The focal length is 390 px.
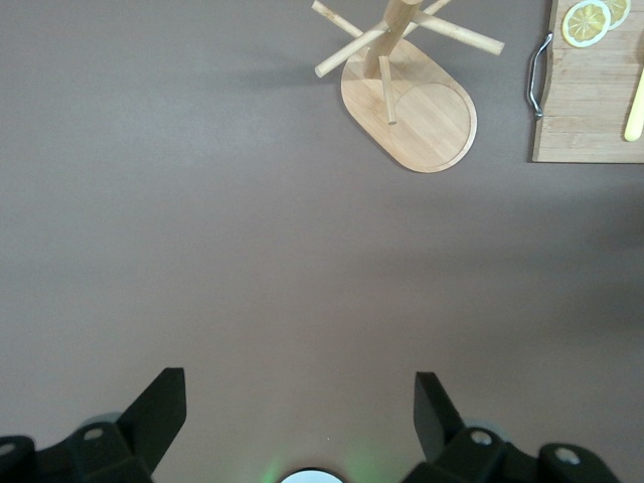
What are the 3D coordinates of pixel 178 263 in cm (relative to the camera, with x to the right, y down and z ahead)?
(-23.5, 2.8, 62.5)

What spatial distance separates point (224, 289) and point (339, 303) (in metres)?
0.188

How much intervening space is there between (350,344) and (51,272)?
0.504 meters

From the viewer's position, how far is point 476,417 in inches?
26.95

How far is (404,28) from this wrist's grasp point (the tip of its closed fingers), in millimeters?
314

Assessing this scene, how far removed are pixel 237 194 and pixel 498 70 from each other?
0.424 meters

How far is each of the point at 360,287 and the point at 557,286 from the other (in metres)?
0.321

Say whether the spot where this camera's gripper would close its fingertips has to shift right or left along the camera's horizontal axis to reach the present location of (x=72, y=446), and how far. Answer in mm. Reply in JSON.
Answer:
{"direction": "left", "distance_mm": 55}

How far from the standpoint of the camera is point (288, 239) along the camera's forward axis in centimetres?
61.6

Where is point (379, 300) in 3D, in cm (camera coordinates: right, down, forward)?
(8.9, 8.9, 63.7)

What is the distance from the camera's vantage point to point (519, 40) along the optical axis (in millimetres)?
550

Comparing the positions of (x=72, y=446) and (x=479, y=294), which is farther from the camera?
(x=479, y=294)

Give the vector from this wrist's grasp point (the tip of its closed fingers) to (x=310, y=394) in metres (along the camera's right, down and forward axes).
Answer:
(-0.015, 0.197, 0.513)

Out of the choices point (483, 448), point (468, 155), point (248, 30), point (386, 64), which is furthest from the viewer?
point (468, 155)

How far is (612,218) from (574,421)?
0.362m

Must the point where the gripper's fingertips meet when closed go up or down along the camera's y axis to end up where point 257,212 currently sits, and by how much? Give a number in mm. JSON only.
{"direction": "up", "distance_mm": 113}

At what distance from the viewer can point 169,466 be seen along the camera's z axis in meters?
0.714

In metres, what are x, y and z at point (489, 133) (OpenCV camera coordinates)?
(0.245, -0.168, 0.579)

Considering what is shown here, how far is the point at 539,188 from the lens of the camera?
0.596 metres

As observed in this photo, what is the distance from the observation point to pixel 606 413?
681 mm

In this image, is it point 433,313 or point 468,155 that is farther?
point 433,313

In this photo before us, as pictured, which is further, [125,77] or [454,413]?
[125,77]

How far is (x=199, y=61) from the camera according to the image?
0.559 m

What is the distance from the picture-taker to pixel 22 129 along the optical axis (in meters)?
0.580

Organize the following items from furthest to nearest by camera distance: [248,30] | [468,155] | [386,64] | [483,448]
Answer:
[468,155], [248,30], [386,64], [483,448]

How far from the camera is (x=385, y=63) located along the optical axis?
42.6cm

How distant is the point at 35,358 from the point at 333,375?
51.3cm
